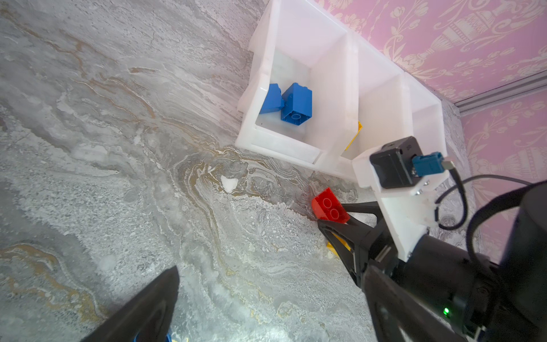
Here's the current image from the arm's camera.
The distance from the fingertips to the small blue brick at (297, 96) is 0.217 meters.
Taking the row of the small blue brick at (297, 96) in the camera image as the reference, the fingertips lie below it.
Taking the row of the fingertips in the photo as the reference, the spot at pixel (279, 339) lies below it.
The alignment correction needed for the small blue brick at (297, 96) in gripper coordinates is 0.038 meters right and 0.052 meters up.
